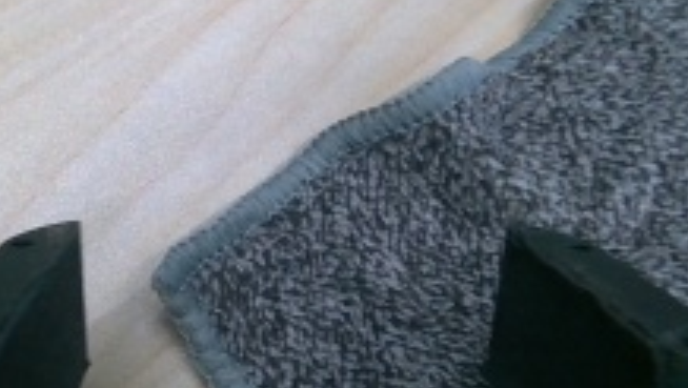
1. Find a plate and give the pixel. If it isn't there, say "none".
none
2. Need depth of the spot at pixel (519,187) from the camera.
Depth: 117 mm.
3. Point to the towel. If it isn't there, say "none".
(673,143)
